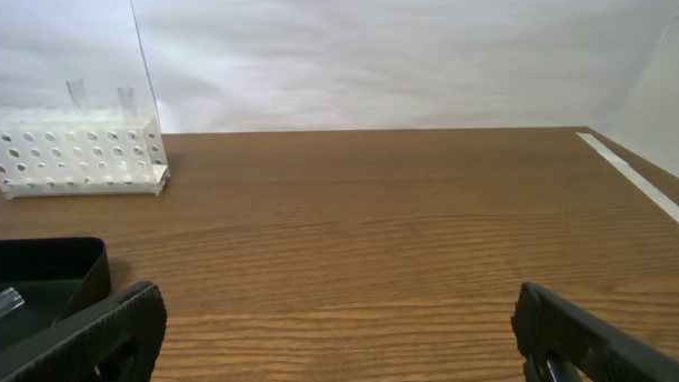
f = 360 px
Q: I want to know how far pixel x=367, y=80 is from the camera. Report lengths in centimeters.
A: Approximately 59.6 cm.
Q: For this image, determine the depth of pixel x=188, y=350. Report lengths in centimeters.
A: Approximately 27.2 cm.
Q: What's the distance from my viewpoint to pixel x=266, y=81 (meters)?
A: Approximately 0.579 m.
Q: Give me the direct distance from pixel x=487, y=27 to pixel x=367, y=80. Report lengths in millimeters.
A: Approximately 204 mm.
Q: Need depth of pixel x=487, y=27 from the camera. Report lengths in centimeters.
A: Approximately 56.9 cm.
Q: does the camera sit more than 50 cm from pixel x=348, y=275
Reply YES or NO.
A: NO.
